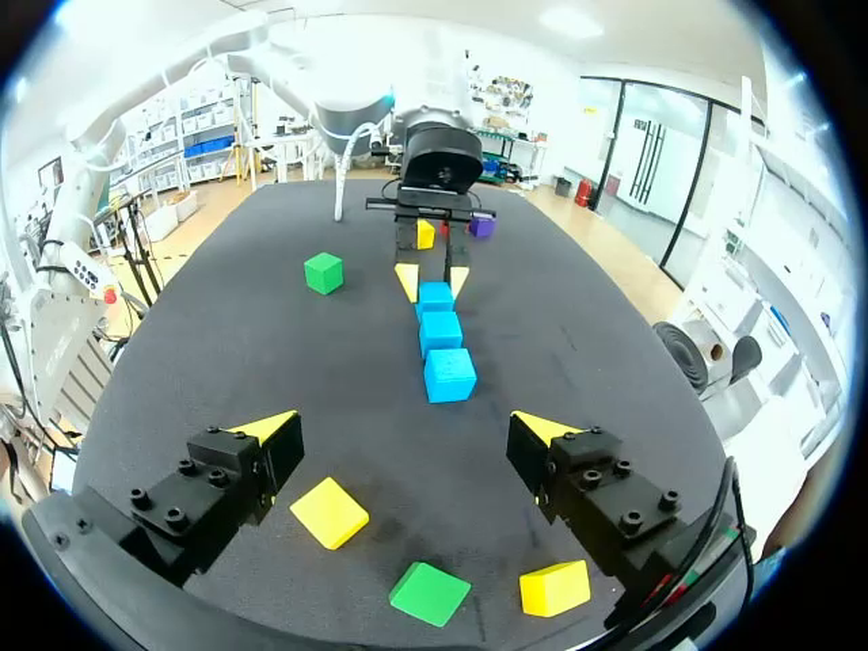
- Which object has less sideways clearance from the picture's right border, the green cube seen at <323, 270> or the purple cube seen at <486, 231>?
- the purple cube
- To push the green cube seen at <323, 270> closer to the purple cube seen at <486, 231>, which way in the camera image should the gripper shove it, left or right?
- right
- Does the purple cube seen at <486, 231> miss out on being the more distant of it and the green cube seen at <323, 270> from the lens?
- no
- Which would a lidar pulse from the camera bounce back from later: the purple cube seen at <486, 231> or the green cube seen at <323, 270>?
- the purple cube
